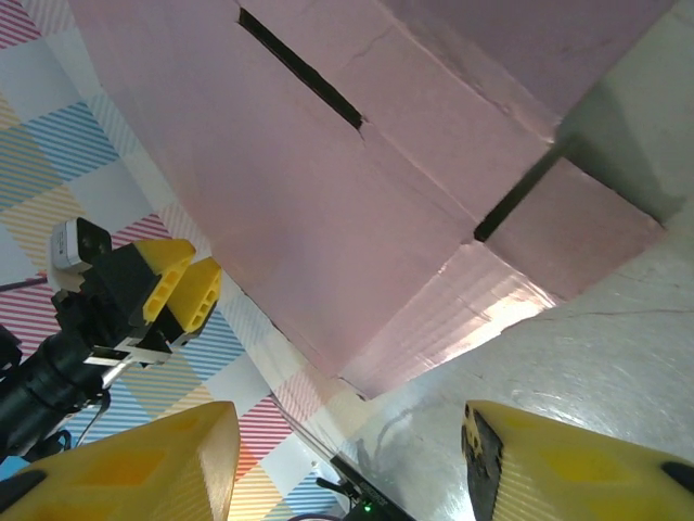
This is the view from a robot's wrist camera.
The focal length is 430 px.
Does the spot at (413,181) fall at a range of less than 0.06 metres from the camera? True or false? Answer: false
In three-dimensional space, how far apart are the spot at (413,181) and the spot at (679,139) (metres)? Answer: 0.069
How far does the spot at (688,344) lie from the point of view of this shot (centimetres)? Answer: 9.1
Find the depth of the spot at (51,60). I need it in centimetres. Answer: 56.3
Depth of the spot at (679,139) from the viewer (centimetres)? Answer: 7.2
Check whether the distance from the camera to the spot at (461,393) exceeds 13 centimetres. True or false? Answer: true
